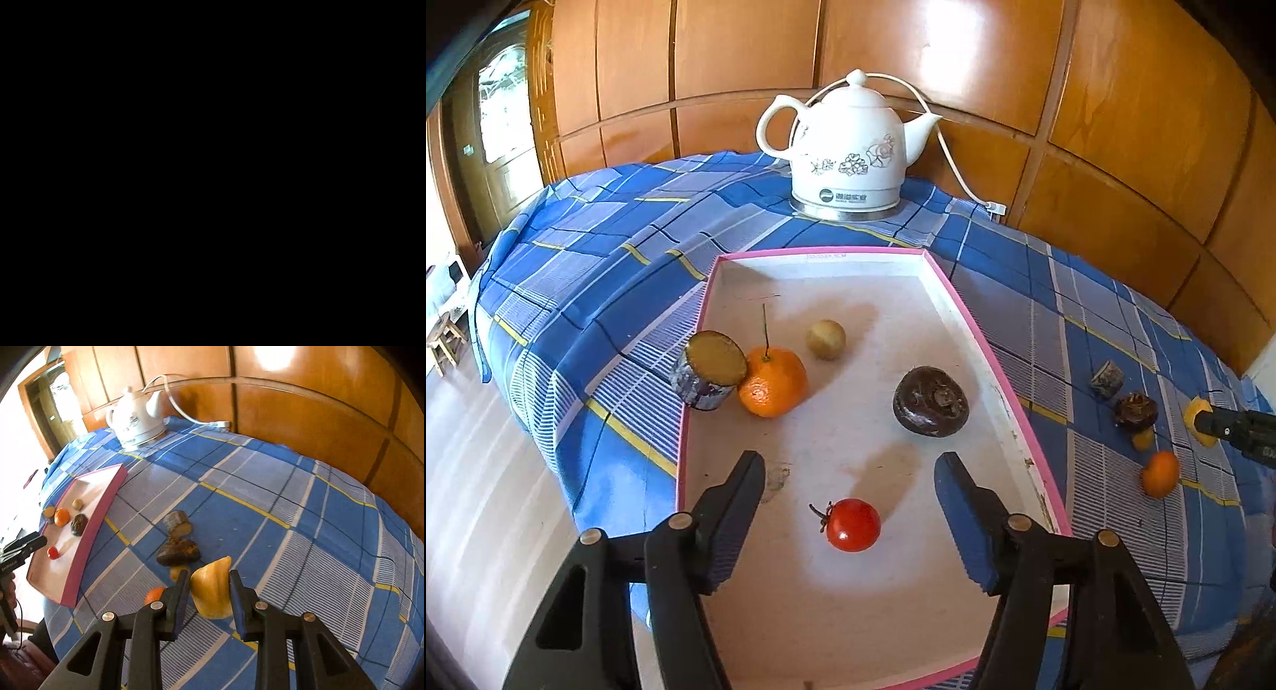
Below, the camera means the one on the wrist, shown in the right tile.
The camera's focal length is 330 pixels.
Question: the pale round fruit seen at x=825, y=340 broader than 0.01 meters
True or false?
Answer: true

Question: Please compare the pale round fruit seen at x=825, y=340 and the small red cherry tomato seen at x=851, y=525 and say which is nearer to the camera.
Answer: the small red cherry tomato

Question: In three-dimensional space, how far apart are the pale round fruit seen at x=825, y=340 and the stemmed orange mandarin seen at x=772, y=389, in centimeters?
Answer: 5.5 centimeters

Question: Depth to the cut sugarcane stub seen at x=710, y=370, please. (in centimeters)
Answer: 15.0 centimeters

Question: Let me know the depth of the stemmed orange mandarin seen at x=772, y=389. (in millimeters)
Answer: 171 millimeters

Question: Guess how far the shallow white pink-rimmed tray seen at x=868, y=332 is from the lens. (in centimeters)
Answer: 24.4 centimeters

